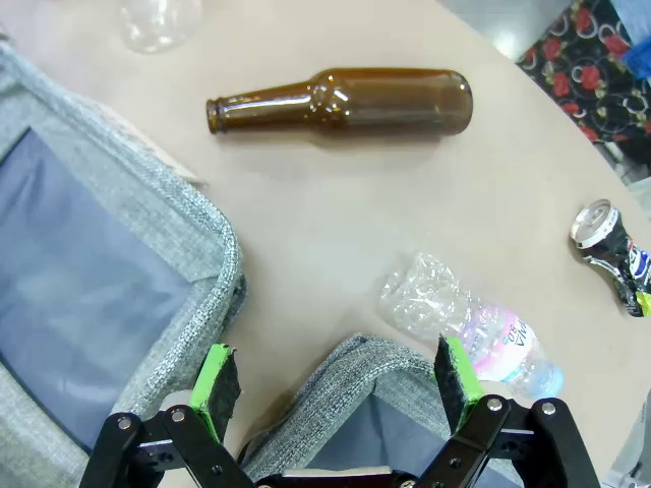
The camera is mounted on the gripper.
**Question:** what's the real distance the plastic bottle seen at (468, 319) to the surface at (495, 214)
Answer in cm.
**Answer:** 9.4 cm

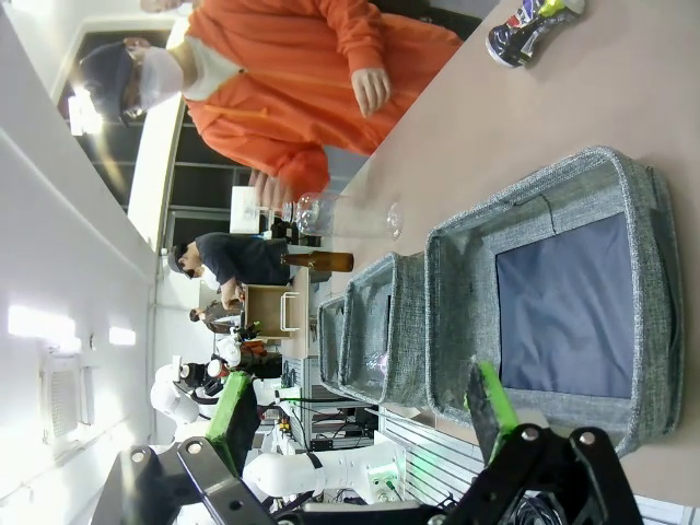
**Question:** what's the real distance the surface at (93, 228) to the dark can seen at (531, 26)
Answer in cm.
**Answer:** 390.2 cm

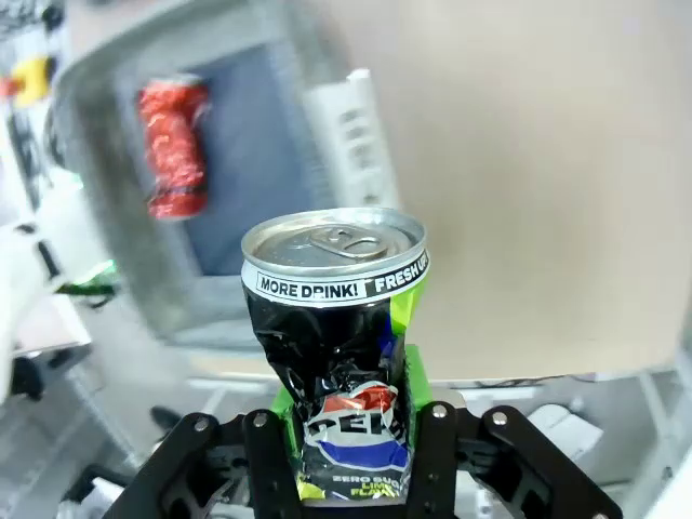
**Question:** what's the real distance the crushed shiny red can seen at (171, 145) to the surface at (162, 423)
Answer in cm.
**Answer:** 257.6 cm

